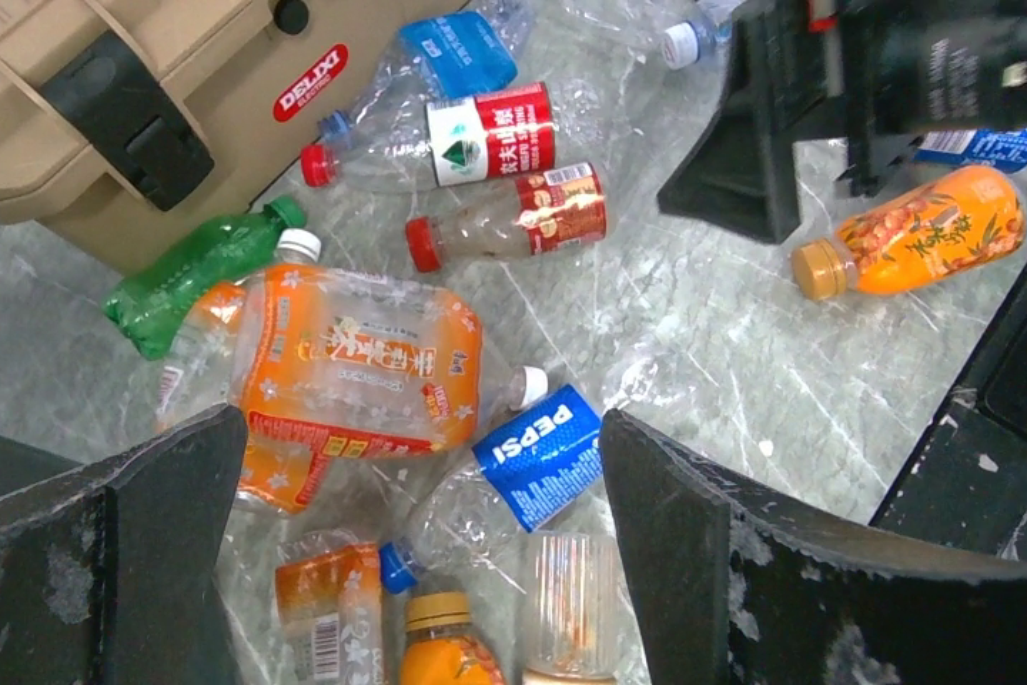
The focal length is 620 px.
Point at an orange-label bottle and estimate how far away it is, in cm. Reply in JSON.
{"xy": [947, 227], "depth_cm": 37.1}
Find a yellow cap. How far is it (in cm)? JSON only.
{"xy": [435, 610], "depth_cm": 35.8}
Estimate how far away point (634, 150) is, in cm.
49.0
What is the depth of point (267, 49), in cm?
41.4
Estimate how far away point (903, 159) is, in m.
0.274
